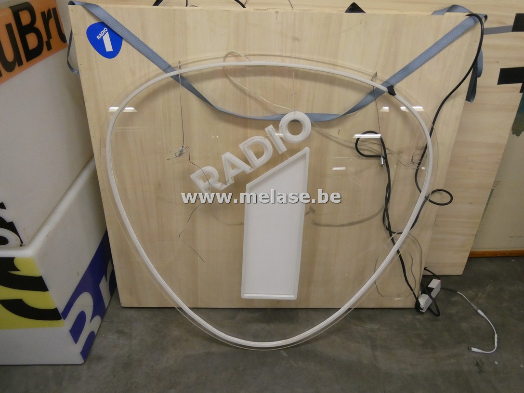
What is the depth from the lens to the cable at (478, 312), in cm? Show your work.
Edge pixels: (442, 287), (493, 352)
Real span across the line of sight ≈ 31.5 cm
Span in pixels = √((493 − 442)² + (352 − 287)²) = 83 px
Focal length ≈ 360 px
Depth = focal length × real span ÷ span in pixels = 360 × 31.5 ÷ 83 = 136.6 cm
